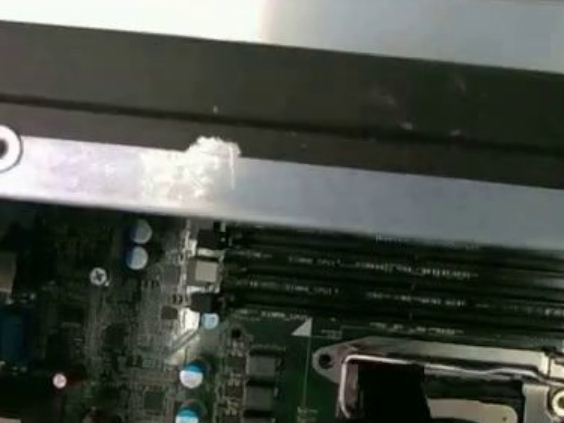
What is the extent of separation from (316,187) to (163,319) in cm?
16.7

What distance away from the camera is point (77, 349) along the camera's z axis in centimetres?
22.2

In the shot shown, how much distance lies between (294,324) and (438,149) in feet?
0.521

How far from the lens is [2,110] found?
0.216 feet

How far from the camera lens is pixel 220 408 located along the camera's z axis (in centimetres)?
21.7

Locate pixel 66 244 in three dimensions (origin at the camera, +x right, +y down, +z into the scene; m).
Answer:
(-0.075, 0.011, 0.222)

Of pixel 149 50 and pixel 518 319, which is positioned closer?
pixel 149 50

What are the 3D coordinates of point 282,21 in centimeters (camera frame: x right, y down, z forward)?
(0.0, -7.6, 23.5)

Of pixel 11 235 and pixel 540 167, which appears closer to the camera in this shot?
pixel 540 167

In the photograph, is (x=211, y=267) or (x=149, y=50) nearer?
(x=149, y=50)

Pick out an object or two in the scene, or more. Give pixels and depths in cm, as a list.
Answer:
- cover (448,375): 20.3 cm

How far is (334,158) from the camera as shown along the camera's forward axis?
0.062m

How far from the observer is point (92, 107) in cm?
6.5

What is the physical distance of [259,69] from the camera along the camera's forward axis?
6.2 cm

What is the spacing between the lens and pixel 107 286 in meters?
0.221

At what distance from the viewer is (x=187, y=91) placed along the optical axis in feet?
0.208

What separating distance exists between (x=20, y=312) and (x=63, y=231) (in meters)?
0.031

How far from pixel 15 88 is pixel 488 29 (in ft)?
0.668
